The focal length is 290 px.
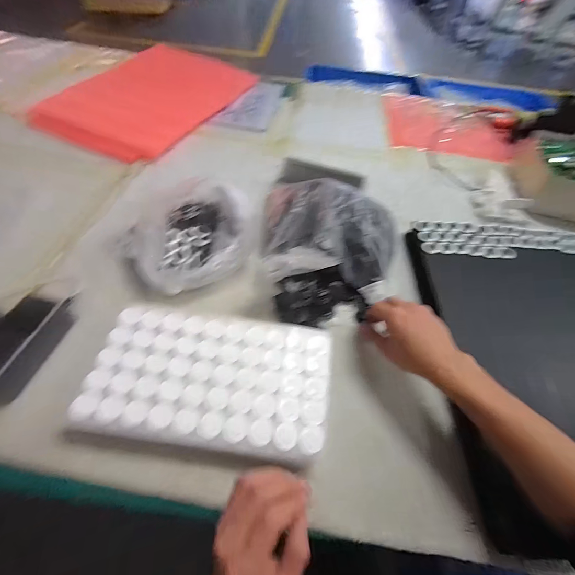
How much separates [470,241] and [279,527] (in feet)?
1.780

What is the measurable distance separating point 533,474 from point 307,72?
1460 millimetres

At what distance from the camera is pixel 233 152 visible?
736 millimetres

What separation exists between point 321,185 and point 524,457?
1.462ft

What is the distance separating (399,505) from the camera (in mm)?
343

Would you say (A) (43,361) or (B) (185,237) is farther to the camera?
(B) (185,237)

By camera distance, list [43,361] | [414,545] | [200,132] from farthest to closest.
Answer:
[200,132] → [43,361] → [414,545]

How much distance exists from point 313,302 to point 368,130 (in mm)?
591

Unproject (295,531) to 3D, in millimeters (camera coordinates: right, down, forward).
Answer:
(7, 212, 254)

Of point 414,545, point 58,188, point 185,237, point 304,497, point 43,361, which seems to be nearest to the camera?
point 304,497

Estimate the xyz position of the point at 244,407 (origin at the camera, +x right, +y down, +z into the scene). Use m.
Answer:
(-0.051, 0.143, 0.349)

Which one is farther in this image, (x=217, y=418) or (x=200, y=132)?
(x=200, y=132)

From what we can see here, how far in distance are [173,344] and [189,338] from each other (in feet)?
0.068

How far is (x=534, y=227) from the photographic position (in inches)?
23.71

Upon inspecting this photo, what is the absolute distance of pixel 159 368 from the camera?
14.28 inches

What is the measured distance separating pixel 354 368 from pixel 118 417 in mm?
308

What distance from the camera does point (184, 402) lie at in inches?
13.69

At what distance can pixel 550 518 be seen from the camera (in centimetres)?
28.6

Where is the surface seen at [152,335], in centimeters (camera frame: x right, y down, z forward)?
(-17.9, 6.4, 38.9)

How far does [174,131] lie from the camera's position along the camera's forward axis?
2.430 feet

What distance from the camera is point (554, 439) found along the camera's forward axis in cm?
28.7

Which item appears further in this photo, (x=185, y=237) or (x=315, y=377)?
(x=185, y=237)

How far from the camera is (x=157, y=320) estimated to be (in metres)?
0.407
